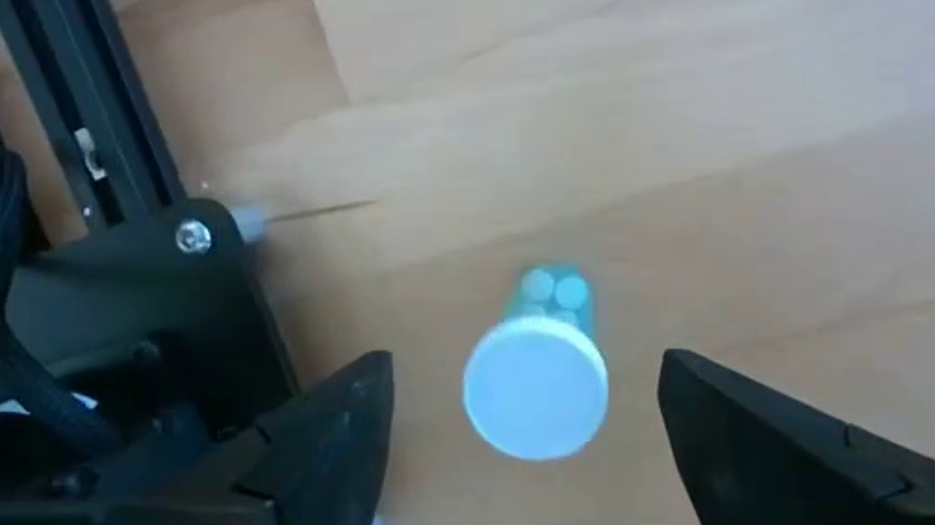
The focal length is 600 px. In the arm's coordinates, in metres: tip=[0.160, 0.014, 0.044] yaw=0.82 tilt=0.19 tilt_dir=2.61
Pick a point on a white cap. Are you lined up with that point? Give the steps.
White cap: pixel (537, 383)
Spot straight below the gripper: (520, 381)
Offset right in the image ≈ 0.003 m
Offset up in the image ≈ 0.000 m
Image right, in the arm's axes = (cos(yaw), sin(yaw)) = (cos(0.82), sin(0.82)) = (0.682, 0.731)
Image up, in the arm's axes = (-sin(yaw), cos(yaw)) = (-0.731, 0.682)
Move = offset right * image right + offset up * image up = 0.003 * (0.682, 0.731) + 0.000 * (-0.731, 0.682) = (0.002, 0.002) m
Goal = tip + move = (0.160, 0.014) + (0.002, 0.002) = (0.162, 0.016) m
Length of the move = sqrt(0.002^2 + 0.002^2) = 0.003 m
Lined up (within 0.02 m)? 0.003 < 0.02, so yes
